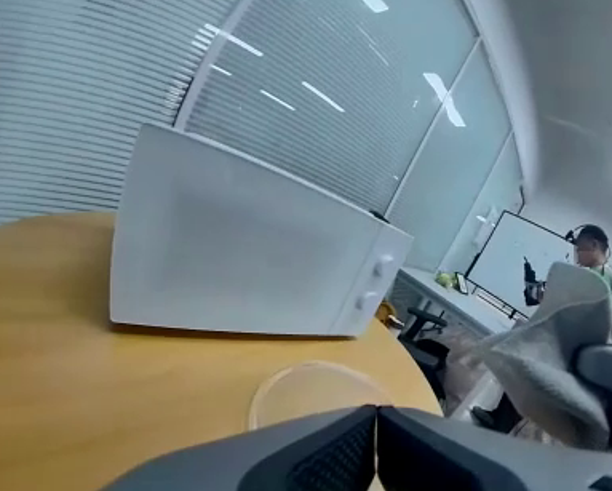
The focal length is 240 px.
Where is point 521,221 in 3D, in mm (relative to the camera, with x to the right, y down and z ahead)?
(2067, -338, 1800)

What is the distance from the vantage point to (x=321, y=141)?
3.309 ft

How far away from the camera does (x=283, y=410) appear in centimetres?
27.0

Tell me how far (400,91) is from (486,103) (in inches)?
36.80

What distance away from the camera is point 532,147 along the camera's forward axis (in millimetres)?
2013

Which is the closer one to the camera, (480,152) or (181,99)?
(181,99)

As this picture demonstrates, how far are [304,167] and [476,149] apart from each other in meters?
1.45

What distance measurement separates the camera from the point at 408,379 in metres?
0.41

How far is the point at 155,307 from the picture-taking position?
30.5 centimetres

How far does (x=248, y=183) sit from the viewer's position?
0.985 ft

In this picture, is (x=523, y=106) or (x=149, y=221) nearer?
(x=149, y=221)

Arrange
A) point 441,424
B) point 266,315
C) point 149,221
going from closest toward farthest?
point 441,424, point 149,221, point 266,315

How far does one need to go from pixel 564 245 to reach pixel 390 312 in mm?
1949

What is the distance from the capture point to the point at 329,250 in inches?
14.95

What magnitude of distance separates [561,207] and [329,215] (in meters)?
4.11

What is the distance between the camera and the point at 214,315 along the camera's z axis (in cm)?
34.4

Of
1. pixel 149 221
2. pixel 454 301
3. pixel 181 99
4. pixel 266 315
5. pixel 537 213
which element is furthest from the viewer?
pixel 537 213

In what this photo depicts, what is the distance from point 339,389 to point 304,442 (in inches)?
12.18

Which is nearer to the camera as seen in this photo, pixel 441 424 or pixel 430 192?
pixel 441 424

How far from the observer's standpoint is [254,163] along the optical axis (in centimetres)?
29.4

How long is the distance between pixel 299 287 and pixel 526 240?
2.48 m

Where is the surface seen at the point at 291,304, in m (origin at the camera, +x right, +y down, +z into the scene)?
(-0.025, 0.094, 0.389)

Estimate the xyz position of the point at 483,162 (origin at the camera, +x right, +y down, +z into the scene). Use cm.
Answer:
(141.7, -76.9, 166.4)
